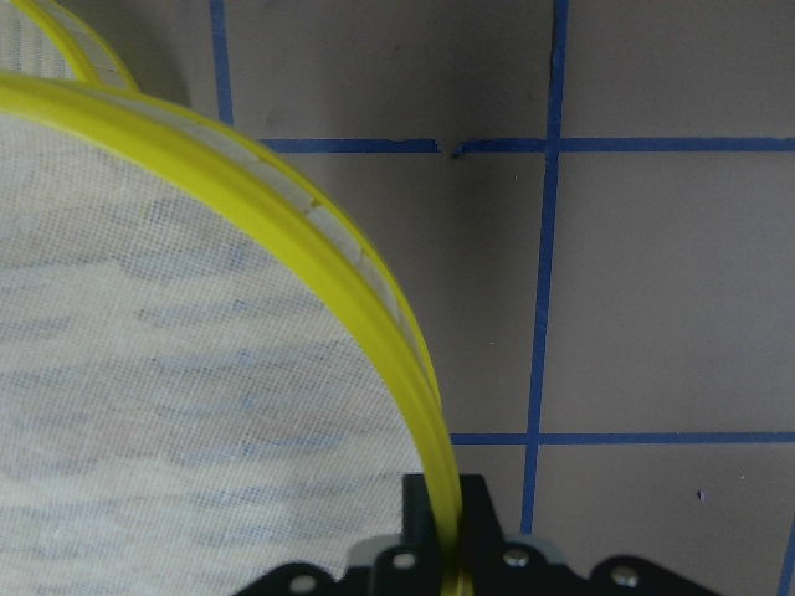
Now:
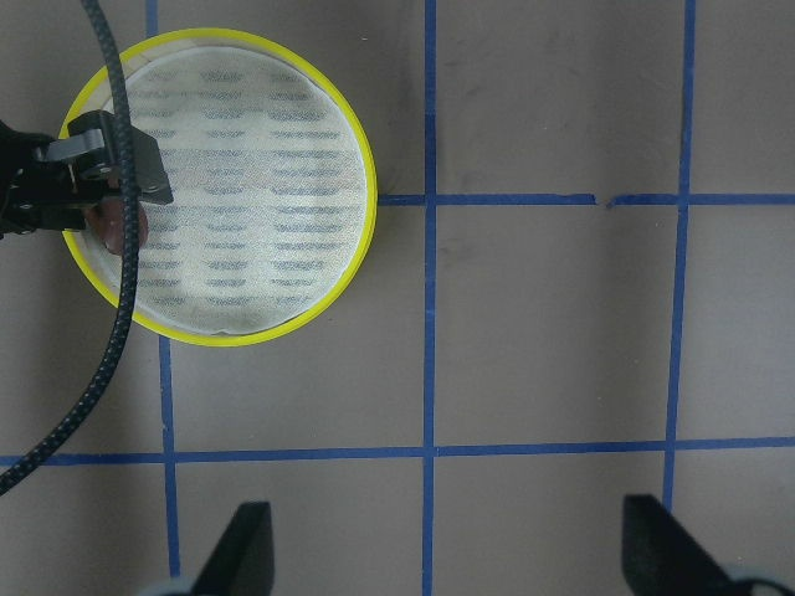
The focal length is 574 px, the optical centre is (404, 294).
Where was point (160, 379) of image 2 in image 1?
out of view
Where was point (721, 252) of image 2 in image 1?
[600, 213]
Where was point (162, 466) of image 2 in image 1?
out of view
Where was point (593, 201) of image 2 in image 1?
[434, 148]
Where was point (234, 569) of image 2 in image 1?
on the gripper
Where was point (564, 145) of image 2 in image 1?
[396, 74]
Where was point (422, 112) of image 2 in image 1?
[210, 31]
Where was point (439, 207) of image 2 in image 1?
hidden
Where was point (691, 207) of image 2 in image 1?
[562, 155]
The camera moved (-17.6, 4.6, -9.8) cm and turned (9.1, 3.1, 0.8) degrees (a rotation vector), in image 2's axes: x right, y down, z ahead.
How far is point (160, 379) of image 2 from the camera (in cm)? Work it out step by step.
In image 1: out of view, so can't triangulate
Estimated depth: about 52.8 cm
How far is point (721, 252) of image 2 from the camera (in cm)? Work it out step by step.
In image 1: (600, 213)
Lens distortion: small
Without the rotation = (600, 213) rotated by (-9.1, -3.1, -0.8) degrees = (564, 303)
Disparity in x = 564 - 721 = -157 px
Pixels from centre = 564 - 404 = 160 px
Depth = (focal length * move right - pixels from centre * move ahead) / disparity = (574 * (-17.6) - 160 * (-9.8)) / (-157) = (-10102.4 - (-1568)) / (-157) = -8534.4 / (-157) = 54.4 cm
